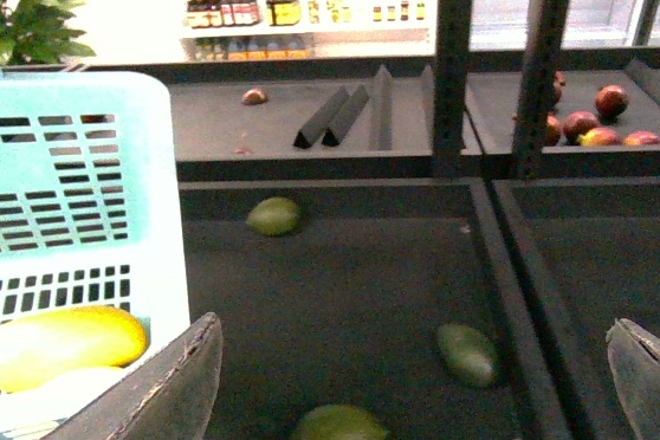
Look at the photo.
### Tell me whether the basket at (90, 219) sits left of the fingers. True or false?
True.

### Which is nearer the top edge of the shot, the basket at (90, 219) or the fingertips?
The basket at (90, 219).

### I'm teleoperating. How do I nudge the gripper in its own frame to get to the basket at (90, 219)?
Left 27.9 cm, down 14.4 cm, forward 31.0 cm.

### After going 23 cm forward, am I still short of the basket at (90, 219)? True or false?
True.

